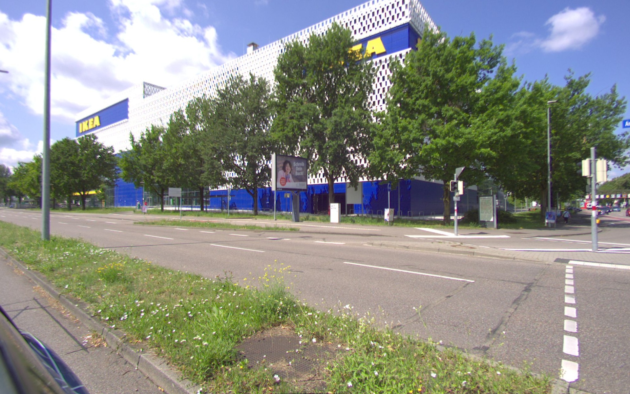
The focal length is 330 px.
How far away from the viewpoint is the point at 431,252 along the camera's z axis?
10160mm

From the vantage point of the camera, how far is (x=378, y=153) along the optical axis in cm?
2527

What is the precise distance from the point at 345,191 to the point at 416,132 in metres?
23.9

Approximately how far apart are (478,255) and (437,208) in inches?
1716

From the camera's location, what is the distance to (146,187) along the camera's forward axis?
55426mm

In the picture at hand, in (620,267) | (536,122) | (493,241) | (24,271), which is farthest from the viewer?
(536,122)

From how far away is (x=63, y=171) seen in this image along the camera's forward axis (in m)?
64.3

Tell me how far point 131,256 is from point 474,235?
1775 centimetres

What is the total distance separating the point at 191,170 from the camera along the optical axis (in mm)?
43879

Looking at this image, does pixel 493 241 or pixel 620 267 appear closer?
pixel 620 267

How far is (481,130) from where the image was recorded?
21.5 metres

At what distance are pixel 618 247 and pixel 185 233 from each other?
69.0ft

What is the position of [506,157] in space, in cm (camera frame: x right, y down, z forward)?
(1478, -283, 2463)

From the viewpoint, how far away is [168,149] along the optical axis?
44.3 meters

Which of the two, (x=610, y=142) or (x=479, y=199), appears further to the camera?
(x=610, y=142)

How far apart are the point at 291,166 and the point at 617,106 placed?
27.9m

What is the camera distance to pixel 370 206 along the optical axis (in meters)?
44.8

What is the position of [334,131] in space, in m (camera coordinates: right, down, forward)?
(2.07, -5.24, 27.62)

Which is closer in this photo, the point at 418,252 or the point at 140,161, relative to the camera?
the point at 418,252

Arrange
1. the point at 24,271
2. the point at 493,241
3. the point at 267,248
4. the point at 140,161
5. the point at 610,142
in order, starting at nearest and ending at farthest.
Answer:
the point at 24,271, the point at 267,248, the point at 493,241, the point at 610,142, the point at 140,161

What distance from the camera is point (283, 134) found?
3120 centimetres

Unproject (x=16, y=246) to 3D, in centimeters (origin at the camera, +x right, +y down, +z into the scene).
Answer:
(-981, 164, 1095)

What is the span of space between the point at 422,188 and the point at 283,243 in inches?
1412
